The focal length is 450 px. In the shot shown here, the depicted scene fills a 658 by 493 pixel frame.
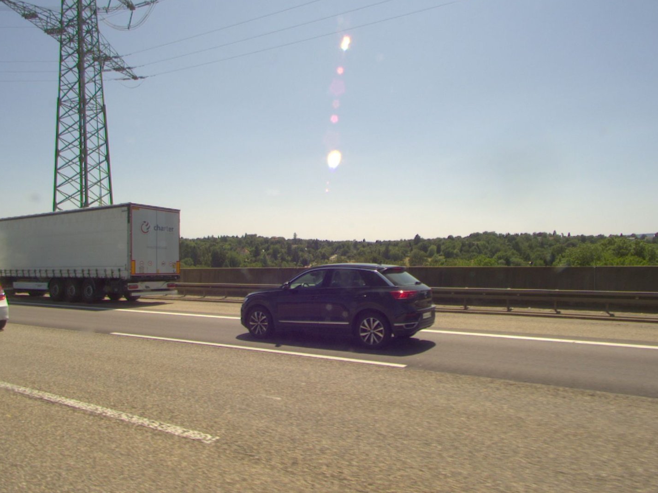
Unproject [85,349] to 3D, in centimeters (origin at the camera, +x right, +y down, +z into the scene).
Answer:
(-452, 184, 816)

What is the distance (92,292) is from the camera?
1917 cm

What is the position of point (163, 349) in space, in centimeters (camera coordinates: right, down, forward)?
(-310, 185, 830)

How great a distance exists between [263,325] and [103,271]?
40.1ft

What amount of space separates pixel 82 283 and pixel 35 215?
4.87 meters

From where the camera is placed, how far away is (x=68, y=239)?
20.0 meters

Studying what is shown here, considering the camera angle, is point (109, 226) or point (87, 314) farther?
point (109, 226)

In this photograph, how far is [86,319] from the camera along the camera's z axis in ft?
42.3

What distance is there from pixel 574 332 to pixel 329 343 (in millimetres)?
5898

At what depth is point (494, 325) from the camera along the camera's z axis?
11760 millimetres

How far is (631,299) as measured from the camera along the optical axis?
1266 centimetres

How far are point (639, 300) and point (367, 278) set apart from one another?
8.80m

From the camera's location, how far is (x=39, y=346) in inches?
335

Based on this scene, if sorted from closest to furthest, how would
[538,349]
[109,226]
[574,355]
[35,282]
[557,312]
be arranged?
1. [574,355]
2. [538,349]
3. [557,312]
4. [109,226]
5. [35,282]

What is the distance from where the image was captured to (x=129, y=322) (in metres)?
12.4

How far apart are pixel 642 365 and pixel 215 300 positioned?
52.5 feet

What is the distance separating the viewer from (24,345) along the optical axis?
873 centimetres

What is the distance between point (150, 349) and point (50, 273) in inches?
624

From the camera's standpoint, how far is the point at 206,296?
21.2 metres

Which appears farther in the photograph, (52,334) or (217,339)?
(52,334)

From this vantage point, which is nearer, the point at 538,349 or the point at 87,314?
the point at 538,349

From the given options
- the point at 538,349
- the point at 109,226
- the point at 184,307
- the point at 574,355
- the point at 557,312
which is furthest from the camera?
the point at 109,226

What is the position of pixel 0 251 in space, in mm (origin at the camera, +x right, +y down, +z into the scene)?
(-17110, 235, 23033)
